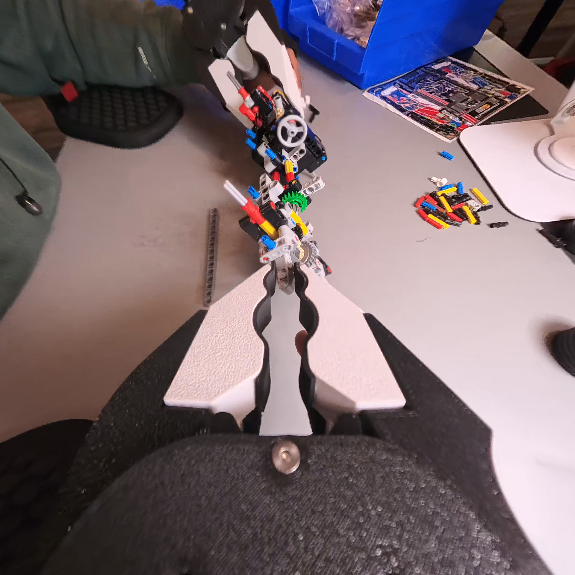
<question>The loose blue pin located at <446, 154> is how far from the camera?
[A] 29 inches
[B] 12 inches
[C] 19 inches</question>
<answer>B</answer>
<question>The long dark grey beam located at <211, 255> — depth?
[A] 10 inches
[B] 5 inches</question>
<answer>A</answer>
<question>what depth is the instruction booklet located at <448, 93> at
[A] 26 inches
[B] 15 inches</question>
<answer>B</answer>
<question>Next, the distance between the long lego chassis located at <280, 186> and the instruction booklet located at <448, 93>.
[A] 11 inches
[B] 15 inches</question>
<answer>B</answer>
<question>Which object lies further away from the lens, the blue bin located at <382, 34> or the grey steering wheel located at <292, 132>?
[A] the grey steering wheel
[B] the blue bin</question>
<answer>B</answer>
